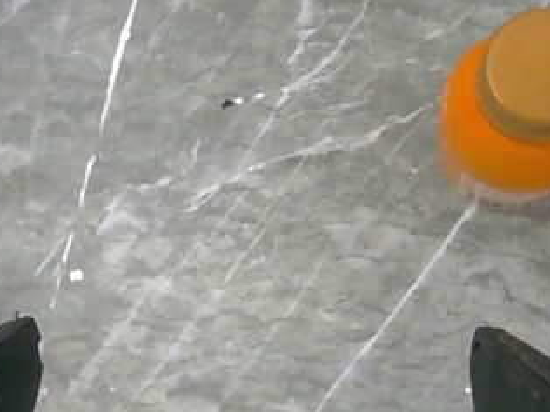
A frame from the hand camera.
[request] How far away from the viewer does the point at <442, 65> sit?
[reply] ~37.0cm
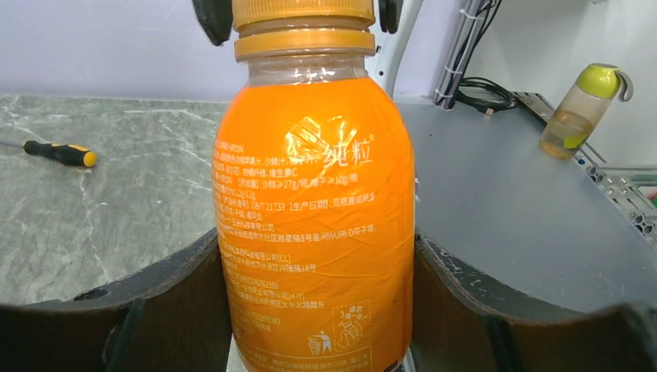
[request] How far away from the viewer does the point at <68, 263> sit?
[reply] ~42.6cm
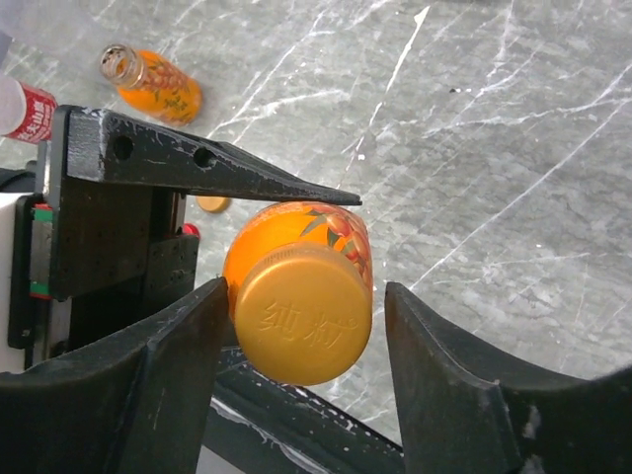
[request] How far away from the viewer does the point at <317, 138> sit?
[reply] ~48.2cm
